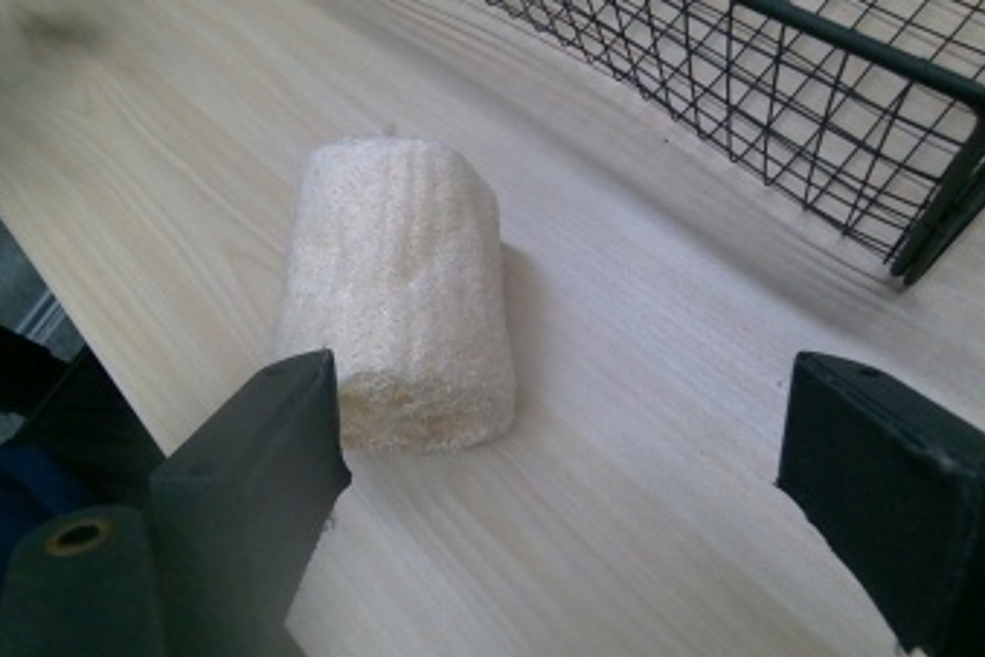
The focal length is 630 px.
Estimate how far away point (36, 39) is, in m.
0.36
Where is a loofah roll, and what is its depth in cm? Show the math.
Position in the image: (405, 292)
Endpoints: (284, 308), (501, 286)
Span in the image = sqrt((501 - 284)**2 + (308 - 286)**2) = 218 px
Actual span ~ 5.8 cm
Distance = focal length * actual span / span in the image = 630 * 5.8 / 218 = 16.8 cm
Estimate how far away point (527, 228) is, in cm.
21.4
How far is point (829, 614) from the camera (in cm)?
15.5
